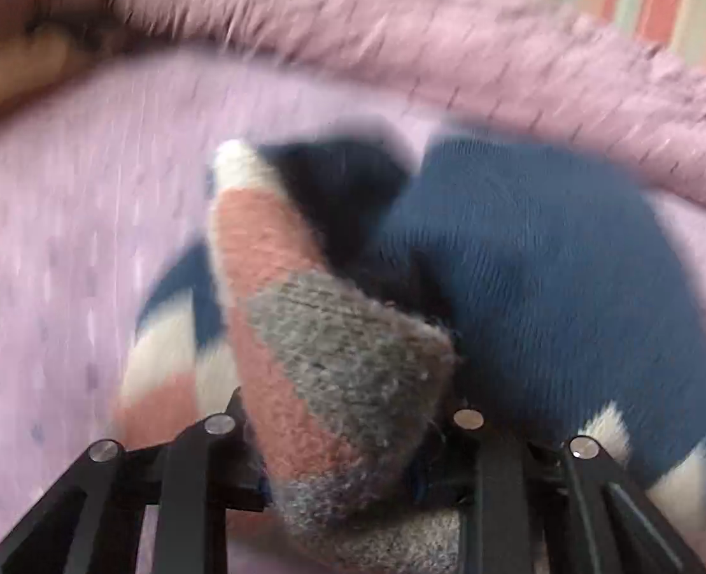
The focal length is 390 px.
please estimate depth for the surface at [417, 432]
Answer in a sentence. -> I'd say 7.7cm.
Find the distance between the surface at [144, 178] and the camera. Tell me briefly. -> 29.7cm.
Distance from the surface at [110, 127] to the surface at [169, 167]? Answer in a sentence. -> They're about 13.9cm apart.
Tell me if the surface at [305, 461] is nearer to the camera than 20cm. -> yes
Is the surface at [675, 186] in excess of 20cm from the lens? -> yes
Say the depth of the surface at [347, 533]. Answer in a sentence. -> The camera is 7.3cm from the surface at [347, 533].
Distance from the surface at [305, 461] to the surface at [675, 186]? Tell me briefly. -> Around 56.1cm, point to point.
Quick one: depth of the surface at [110, 127]? Answer in a sentence. -> The surface at [110, 127] sits about 35.5cm away.
